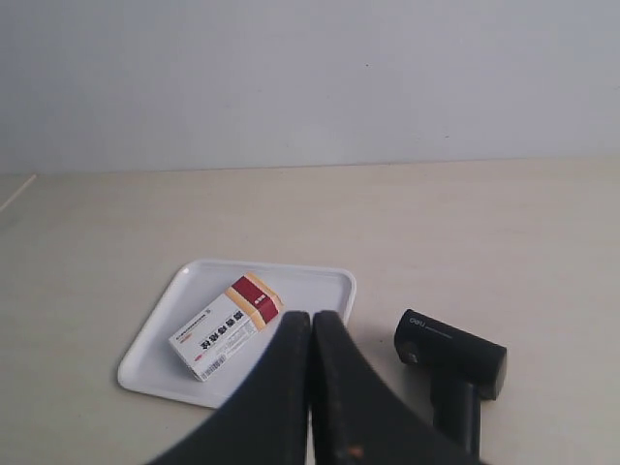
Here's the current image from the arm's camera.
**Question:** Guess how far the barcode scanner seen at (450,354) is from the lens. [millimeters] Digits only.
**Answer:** 421

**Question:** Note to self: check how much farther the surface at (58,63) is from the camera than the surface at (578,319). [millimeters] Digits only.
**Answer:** 303

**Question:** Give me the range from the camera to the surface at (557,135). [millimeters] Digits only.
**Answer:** 627

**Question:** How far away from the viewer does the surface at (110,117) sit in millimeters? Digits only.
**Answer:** 842

